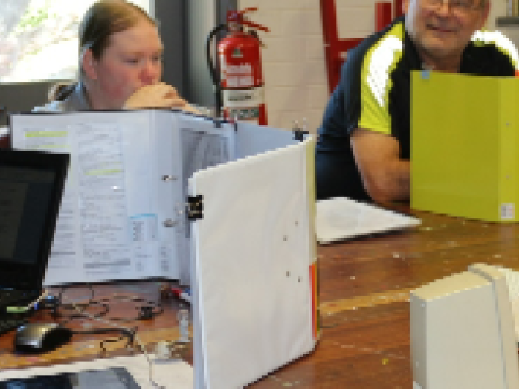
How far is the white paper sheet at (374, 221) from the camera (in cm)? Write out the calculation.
Opposite edges: (316, 237), (420, 221)
Actual size ≈ 23.7 cm
Apparent size = √((420 − 316)² + (237 − 221)²) = 105 px
Focal length ≈ 1200 px
Depth = focal length × actual size / apparent size = 1200 × 23.7 / 105 = 270.9 cm
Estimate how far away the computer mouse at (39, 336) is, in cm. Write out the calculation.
Opposite edges: (13, 339), (71, 336)
Actual size ≈ 9.1 cm
Apparent size = √((71 − 13)² + (339 − 336)²) = 58 px
Depth = focal length × actual size / apparent size = 1200 × 9.1 / 58 = 188.3 cm
